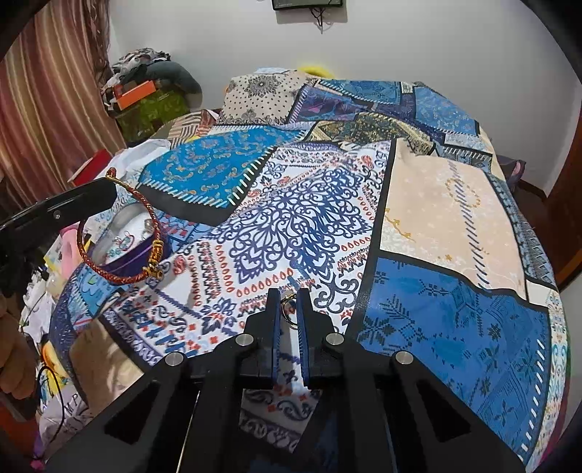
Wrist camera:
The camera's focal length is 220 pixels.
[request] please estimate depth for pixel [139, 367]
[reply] approx. 96 millimetres
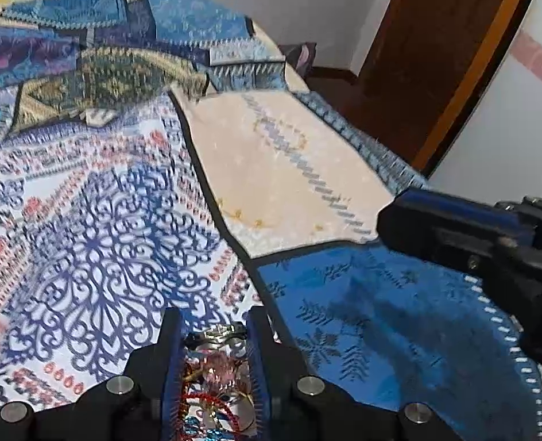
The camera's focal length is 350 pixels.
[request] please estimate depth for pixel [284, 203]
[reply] approx. 250 millimetres
